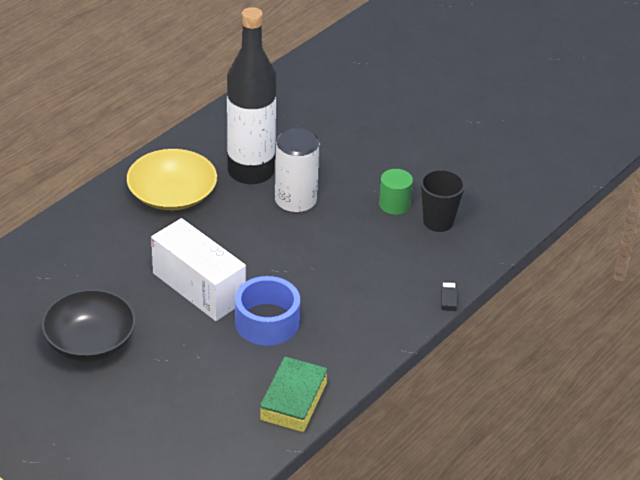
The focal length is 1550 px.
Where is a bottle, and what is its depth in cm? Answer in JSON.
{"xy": [251, 107], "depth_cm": 237.3}
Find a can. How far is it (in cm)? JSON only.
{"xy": [296, 170], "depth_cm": 236.7}
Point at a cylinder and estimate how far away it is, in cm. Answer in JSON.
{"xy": [395, 191], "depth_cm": 240.4}
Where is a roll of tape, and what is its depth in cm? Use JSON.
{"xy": [267, 325], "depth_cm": 218.8}
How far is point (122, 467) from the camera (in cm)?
204.2
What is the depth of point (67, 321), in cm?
222.2
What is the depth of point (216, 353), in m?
2.200
